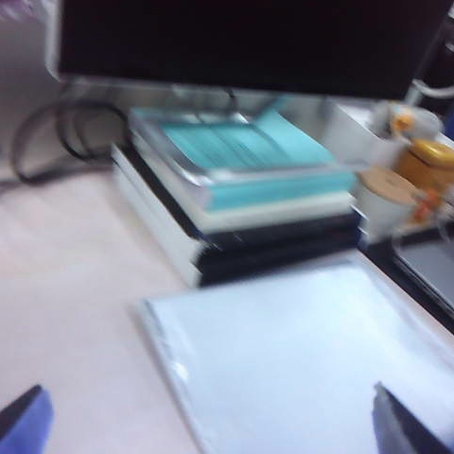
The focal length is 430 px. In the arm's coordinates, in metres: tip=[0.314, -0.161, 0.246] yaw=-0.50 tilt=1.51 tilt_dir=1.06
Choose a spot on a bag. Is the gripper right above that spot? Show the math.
Bag: at (307, 359)
Where the gripper would land: below the image
Error right in the image ≈ 0.130 m
Error up in the image ≈ 0.231 m
Image right, in the arm's axes = (cos(yaw), sin(yaw)) = (cos(-0.50), sin(-0.50)) = (0.878, -0.479)
Image up, in the arm's axes = (-sin(yaw), cos(yaw)) = (0.479, 0.878)
Move = error right × image right + error up × image up = 0.130 × (0.878, -0.479) + 0.231 × (0.479, 0.878) = (0.225, 0.141) m
Target = tip + move = (0.314, -0.161) + (0.225, 0.141) = (0.539, -0.020) m
Distance to move = √(0.225² + 0.141²) = 0.266 m
Lined up (within 0.02 m)? 0.266 ≥ 0.02, so no
